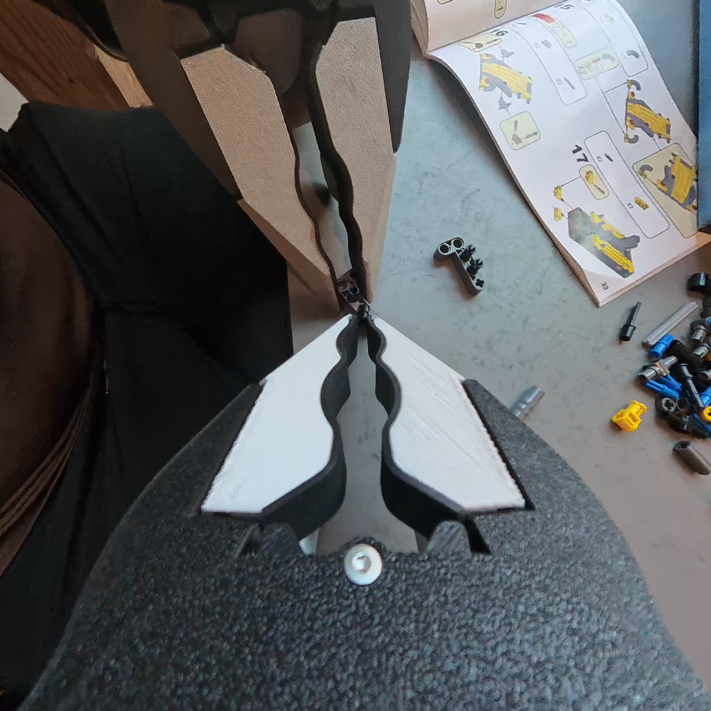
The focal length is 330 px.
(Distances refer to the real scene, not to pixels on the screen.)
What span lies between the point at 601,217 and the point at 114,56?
305 millimetres

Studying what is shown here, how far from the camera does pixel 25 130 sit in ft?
0.949

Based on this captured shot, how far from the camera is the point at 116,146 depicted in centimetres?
29.0

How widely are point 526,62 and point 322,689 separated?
28.2 cm

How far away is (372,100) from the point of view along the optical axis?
0.393ft

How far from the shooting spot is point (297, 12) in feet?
0.372

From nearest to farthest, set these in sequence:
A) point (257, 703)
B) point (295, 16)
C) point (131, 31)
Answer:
point (257, 703), point (131, 31), point (295, 16)

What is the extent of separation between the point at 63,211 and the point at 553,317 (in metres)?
0.365

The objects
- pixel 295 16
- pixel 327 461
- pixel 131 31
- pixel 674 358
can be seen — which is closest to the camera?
pixel 327 461

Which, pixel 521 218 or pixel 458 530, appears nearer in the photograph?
pixel 458 530

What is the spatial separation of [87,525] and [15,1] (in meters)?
0.814

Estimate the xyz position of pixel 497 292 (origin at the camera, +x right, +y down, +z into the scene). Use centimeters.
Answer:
(7.7, -3.4, 17.5)

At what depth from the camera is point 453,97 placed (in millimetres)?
197

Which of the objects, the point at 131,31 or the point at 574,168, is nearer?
the point at 131,31

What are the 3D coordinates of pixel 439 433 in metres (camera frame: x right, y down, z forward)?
(0.021, 0.019, 0.080)

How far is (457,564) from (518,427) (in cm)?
4.2

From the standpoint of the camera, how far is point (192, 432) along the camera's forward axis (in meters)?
0.235

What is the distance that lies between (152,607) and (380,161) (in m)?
0.144

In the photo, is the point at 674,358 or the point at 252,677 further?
the point at 674,358

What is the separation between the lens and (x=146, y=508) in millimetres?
65

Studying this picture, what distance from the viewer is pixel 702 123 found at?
196 mm

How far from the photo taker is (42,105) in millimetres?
300

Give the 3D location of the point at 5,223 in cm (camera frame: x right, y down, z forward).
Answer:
(-22.0, -8.3, 21.6)
